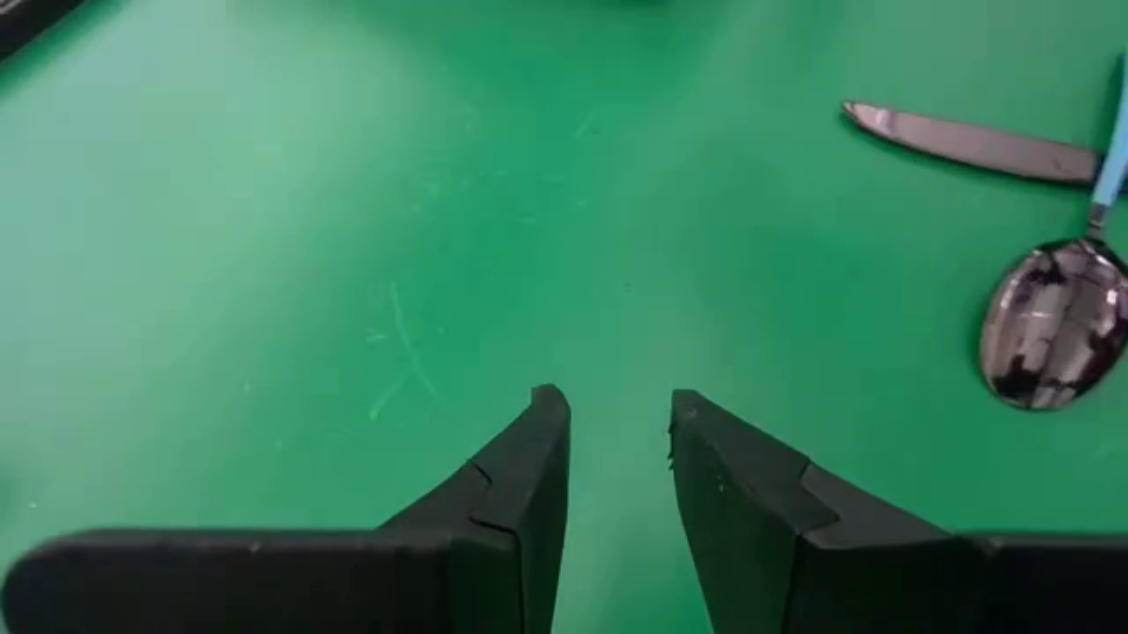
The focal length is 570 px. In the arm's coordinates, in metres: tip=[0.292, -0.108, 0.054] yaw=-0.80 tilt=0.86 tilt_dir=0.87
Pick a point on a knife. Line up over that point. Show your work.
Knife: at (1031, 157)
Where the gripper would land: (631, 499)
Gap right in the image ≈ 0.150 m
Gap up in the image ≈ 0.113 m
Image right, in the arm's axes = (cos(yaw), sin(yaw)) = (cos(-0.80), sin(-0.80)) = (0.697, -0.717)
Image up, in the arm's axes = (-sin(yaw), cos(yaw)) = (0.717, 0.697)
Move = gap right × image right + gap up × image up = 0.150 × (0.697, -0.717) + 0.113 × (0.717, 0.697) = (0.186, -0.029) m
Target = tip + move = (0.292, -0.108) + (0.186, -0.029) = (0.478, -0.137) m
Length of the move = √(0.186² + (-0.029)²) = 0.188 m
Lined up already (within 0.02 m)? 0.188 ≥ 0.02, so no
